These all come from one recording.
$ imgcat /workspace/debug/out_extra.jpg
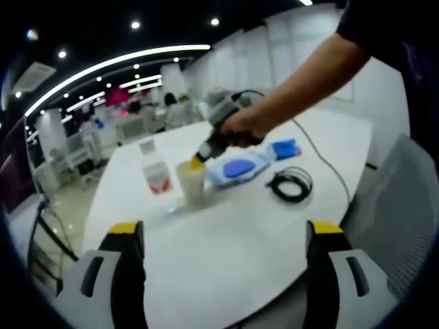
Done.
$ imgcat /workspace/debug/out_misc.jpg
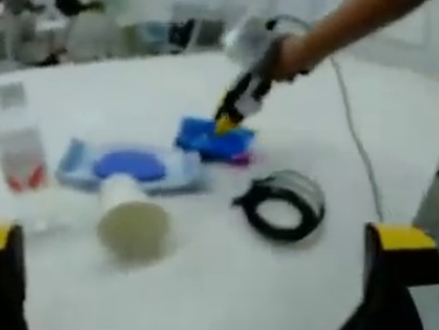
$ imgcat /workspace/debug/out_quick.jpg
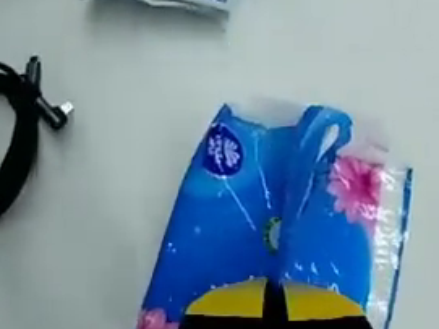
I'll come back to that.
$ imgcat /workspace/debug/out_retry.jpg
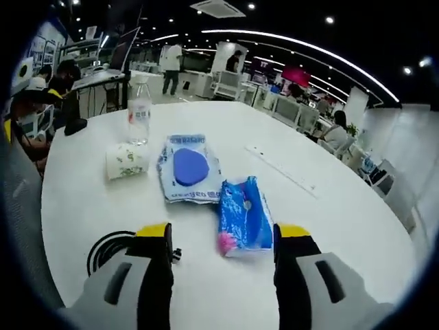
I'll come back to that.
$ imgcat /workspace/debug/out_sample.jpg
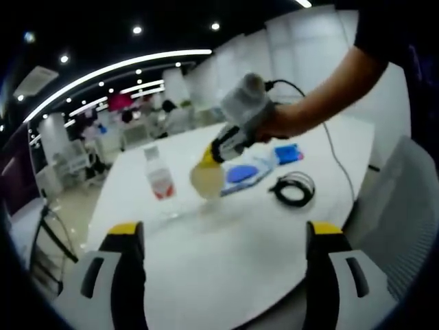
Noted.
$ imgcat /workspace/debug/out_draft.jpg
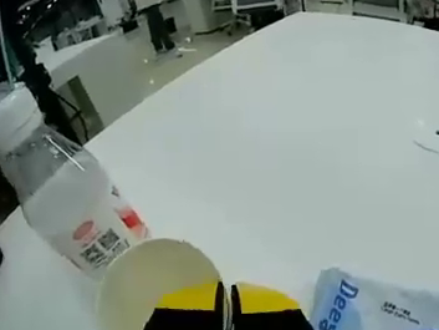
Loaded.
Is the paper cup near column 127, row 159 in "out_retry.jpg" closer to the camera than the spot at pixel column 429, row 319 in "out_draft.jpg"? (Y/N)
N

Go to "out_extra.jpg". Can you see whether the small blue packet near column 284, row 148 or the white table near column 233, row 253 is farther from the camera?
small blue packet

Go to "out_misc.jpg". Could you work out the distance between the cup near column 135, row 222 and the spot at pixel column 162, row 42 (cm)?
288.9

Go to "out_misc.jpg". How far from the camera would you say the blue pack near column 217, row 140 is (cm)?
50.7

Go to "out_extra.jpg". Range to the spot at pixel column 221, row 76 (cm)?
391.9

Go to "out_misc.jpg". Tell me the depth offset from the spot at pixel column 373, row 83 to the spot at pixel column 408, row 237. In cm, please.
-111.2

